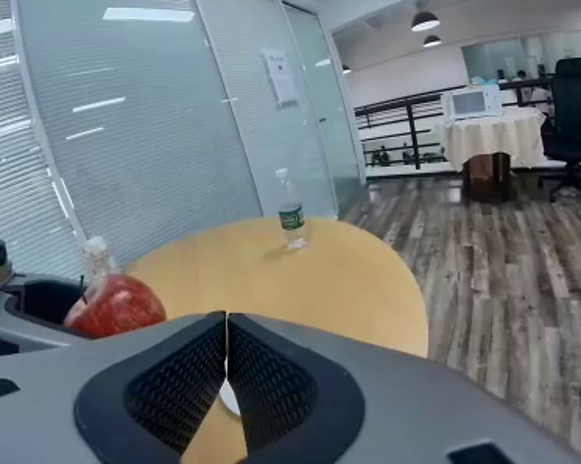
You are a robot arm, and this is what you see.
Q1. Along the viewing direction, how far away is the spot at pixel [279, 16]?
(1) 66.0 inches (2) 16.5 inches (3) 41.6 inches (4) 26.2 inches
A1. 1

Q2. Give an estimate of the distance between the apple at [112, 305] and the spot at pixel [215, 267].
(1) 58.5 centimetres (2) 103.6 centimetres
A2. 1

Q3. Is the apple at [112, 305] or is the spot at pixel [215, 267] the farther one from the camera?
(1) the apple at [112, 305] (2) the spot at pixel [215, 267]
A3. 2

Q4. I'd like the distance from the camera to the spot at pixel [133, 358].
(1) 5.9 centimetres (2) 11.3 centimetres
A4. 1

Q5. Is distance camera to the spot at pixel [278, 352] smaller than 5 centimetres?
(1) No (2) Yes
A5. 1

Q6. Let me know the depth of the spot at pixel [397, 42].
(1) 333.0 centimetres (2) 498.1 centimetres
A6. 1

